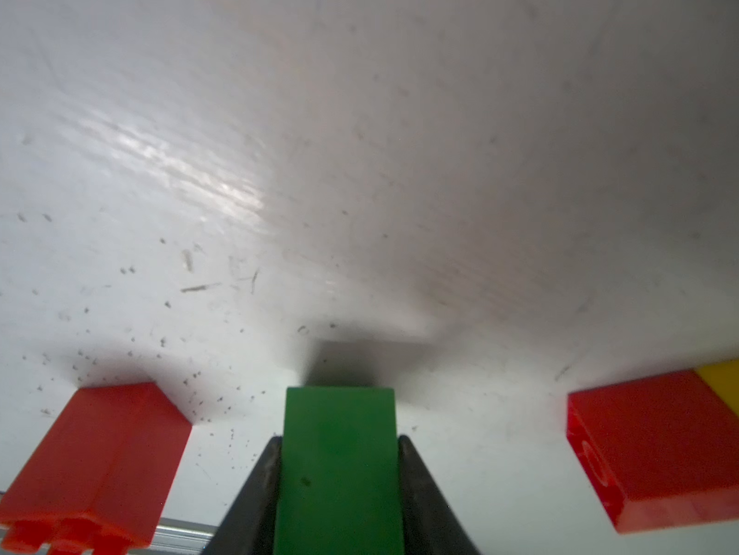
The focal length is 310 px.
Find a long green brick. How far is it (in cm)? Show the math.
Location: (340, 488)
Edges: (281, 470), (397, 470)
Apparent size = 397 - 281 = 116 px
Real size ≈ 3.1 cm
Distance = focal length × real size / apparent size = 310 × 3.1 / 116 = 8.3 cm
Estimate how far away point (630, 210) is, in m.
0.072
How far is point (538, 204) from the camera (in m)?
0.071
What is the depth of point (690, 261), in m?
0.080
